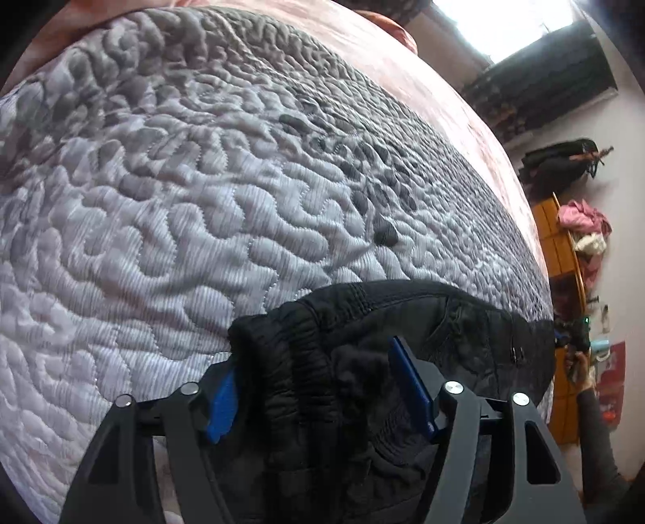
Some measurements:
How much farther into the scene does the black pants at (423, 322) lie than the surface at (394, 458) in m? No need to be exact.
about 0.04 metres

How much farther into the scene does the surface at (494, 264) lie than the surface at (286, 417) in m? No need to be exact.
about 0.21 metres

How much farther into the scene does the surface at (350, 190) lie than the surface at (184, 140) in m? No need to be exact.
about 0.06 metres

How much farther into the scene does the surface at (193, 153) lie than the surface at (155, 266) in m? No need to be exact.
about 0.02 metres

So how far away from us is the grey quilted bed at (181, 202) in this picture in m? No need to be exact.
about 0.11 metres

